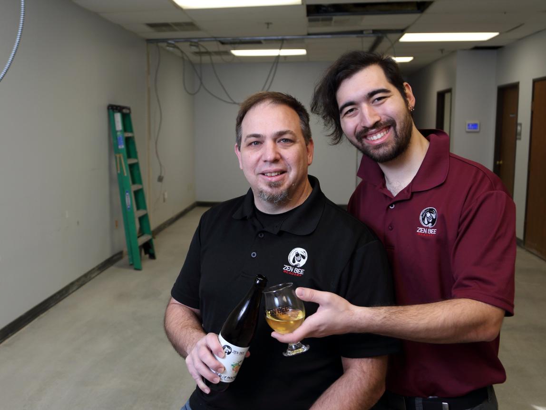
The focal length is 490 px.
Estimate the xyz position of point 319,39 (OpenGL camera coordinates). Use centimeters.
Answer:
(63, 221, -661)

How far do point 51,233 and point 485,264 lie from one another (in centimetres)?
377

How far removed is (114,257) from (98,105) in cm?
171

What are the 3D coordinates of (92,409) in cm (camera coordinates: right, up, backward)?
(-99, -112, -270)

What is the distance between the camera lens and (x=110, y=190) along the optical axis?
17.7 feet

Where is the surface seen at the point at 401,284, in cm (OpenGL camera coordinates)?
(36, -22, -140)

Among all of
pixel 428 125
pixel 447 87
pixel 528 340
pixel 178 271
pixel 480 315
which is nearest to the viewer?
pixel 480 315

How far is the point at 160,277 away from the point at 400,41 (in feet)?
14.7

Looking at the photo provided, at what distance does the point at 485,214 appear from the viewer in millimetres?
1260

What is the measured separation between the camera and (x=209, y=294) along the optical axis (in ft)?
4.80

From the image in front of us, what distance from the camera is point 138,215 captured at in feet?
18.5

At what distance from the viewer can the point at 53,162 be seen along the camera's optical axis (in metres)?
4.15

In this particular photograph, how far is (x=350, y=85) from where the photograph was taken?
4.77ft

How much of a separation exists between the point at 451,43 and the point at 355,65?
20.3ft

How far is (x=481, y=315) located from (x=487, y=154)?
22.9 feet

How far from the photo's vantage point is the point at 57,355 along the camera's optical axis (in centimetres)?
329

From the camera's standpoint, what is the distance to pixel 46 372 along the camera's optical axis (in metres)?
3.06

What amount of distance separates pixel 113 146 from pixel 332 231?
4429 mm

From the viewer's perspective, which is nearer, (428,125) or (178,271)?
(178,271)

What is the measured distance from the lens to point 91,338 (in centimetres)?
356

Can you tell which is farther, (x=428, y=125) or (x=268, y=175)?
(x=428, y=125)

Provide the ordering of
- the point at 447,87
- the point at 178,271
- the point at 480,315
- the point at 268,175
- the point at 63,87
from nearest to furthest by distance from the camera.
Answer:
the point at 480,315 < the point at 268,175 < the point at 63,87 < the point at 178,271 < the point at 447,87

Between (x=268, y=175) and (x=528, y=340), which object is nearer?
(x=268, y=175)
